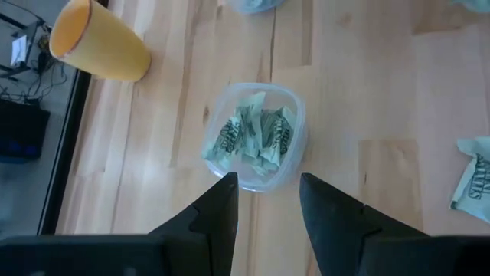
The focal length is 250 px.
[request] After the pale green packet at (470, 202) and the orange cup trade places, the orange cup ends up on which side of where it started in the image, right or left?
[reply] right
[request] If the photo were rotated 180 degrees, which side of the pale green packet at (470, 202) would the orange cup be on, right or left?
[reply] right
